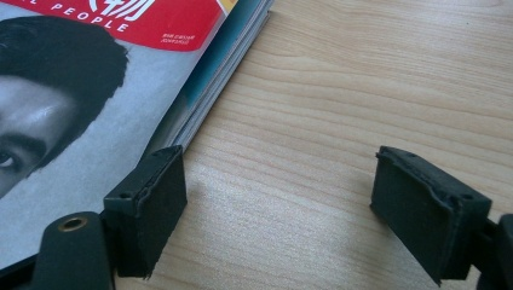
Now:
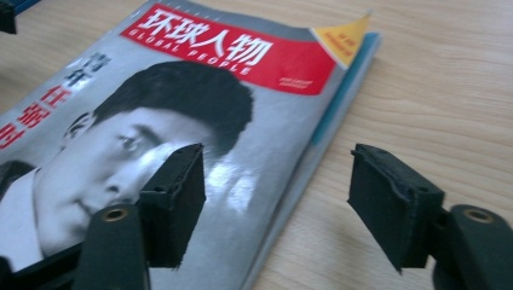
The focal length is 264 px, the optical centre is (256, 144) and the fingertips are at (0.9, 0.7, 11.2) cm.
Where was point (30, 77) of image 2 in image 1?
out of view
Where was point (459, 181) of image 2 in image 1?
[352, 140]
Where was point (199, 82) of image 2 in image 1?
[61, 42]
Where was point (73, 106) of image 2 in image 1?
out of view
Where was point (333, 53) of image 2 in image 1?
[219, 2]
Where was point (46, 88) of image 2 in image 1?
out of view
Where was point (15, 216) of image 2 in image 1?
out of view
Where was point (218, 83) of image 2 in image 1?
[87, 43]
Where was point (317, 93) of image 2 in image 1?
[197, 48]
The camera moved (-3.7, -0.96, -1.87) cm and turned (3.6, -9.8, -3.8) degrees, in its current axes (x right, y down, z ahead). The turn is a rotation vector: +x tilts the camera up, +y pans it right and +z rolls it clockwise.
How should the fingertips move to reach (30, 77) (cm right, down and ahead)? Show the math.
In image 1: out of view, so can't triangulate
Estimated depth ≈ 21.7 cm
Right of the camera ≈ -18.7 cm
Down from the camera ≈ -5.6 cm
From the fingertips = (right, down, depth) − fingertips = (-18.7, -5.6, 21.7) − (0.9, 0.7, 11.2) = (-19.6, -6.3, 10.5) cm
Between the fingers? no
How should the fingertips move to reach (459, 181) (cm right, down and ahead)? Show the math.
In image 1: (352, 140)
Lens distortion: small
Without the rotation = (352, 140) rotated by (-3.6, 9.8, 3.8) degrees = (407, 165)
Shift in x = 407 − 459 = -52 px
Pixels from centre = 407 − 256 = 151 px
Depth = (focal length × move right − pixels from centre × move ahead) ÷ shift = (264 × (-3.7) − 151 × (-1.87)) ÷ (-52) = (-976.8 − (-282.37)) ÷ (-52) = -694.43 ÷ (-52) = 13.4 cm
Right of the camera = (x − centre x) × depth ÷ focal length = (459 − 256) × 13.4 ÷ 264 = 10.3 cm
Down from the camera = (y − centre y) × depth ÷ focal length = (181 − 144) × 13.4 ÷ 264 = 1.9 cm
From the fingertips = (right, down, depth) − fingertips = (10.3, 1.9, 13.4) − (0.9, 0.7, 11.2) = (9.4, 1.2, 2.2) cm
Between the fingers? no
